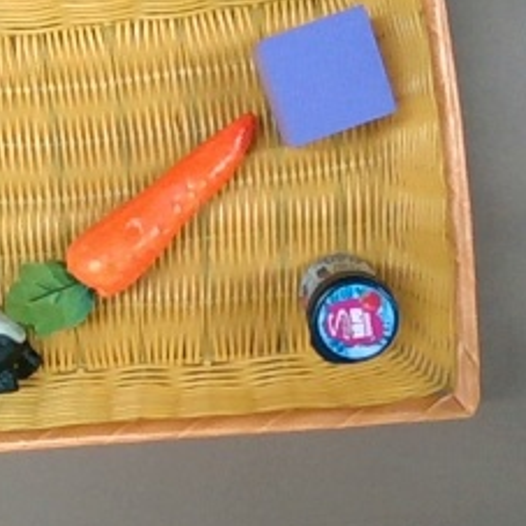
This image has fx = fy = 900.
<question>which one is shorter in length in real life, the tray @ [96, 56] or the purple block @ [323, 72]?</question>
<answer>purple block</answer>
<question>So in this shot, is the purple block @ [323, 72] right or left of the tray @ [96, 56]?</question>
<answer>right</answer>
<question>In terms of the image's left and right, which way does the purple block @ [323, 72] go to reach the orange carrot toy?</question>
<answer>left</answer>
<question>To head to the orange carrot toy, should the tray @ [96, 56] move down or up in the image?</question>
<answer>down</answer>
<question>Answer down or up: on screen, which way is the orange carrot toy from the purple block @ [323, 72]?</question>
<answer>down</answer>
